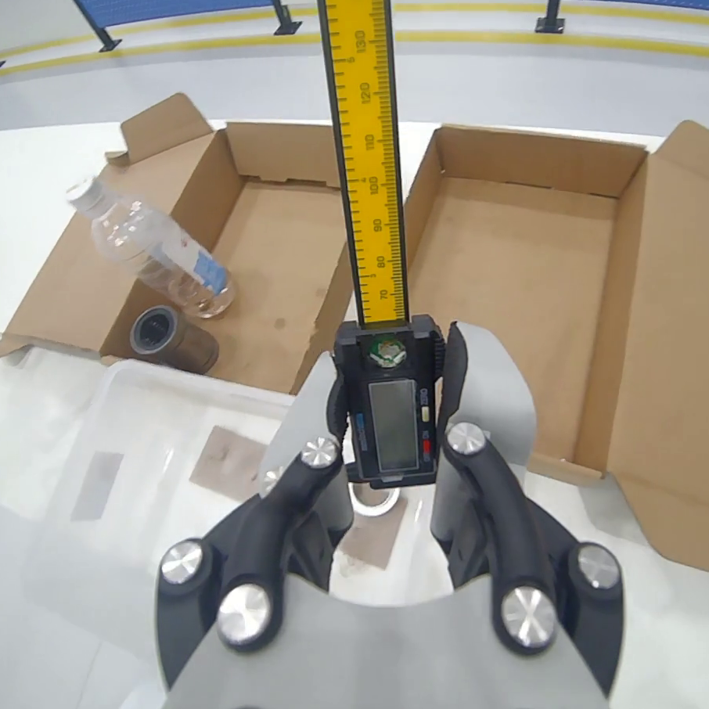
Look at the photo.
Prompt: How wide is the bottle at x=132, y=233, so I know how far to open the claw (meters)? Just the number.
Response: 0.060

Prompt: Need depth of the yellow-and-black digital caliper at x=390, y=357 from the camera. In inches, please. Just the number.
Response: 4.6

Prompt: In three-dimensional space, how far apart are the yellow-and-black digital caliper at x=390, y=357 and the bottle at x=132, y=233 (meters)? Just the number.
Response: 0.314

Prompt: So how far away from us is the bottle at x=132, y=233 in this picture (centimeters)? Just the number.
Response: 31.0

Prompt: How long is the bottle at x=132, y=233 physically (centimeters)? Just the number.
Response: 17.4

